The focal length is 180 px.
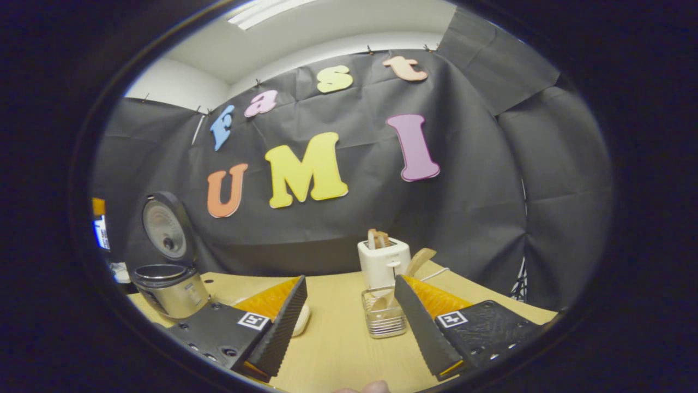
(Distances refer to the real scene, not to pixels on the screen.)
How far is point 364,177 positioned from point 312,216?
0.878 ft

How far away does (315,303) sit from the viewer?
451 millimetres

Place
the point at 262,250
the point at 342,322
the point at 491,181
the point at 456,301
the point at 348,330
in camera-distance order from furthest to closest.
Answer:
the point at 262,250
the point at 491,181
the point at 342,322
the point at 348,330
the point at 456,301

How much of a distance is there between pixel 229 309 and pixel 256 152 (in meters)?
0.91

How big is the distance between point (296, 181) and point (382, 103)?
55.4 centimetres

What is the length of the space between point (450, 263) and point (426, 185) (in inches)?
14.61

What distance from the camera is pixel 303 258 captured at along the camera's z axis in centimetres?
72.0

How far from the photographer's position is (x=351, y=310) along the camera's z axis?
388 mm

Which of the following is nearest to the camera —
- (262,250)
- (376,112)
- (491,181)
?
(491,181)

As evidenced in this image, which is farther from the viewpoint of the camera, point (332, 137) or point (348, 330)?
point (332, 137)

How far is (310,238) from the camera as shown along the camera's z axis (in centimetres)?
70.4

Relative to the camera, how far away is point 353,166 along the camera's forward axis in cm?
66.9

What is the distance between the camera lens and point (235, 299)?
18.09 inches

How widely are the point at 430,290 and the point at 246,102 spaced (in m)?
1.38

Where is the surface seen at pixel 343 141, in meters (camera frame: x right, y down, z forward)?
(-0.007, -0.333, 0.683)

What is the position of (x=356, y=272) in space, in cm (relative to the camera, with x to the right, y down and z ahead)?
(4.6, 27.4, 70.1)

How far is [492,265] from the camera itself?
0.50 metres

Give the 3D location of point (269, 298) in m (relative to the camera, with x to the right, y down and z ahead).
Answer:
(-0.052, 0.066, 0.101)

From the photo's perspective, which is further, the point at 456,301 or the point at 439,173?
the point at 439,173

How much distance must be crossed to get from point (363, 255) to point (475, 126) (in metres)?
0.76

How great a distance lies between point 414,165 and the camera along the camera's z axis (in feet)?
2.00

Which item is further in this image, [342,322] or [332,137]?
[332,137]

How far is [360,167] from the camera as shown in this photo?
0.66m
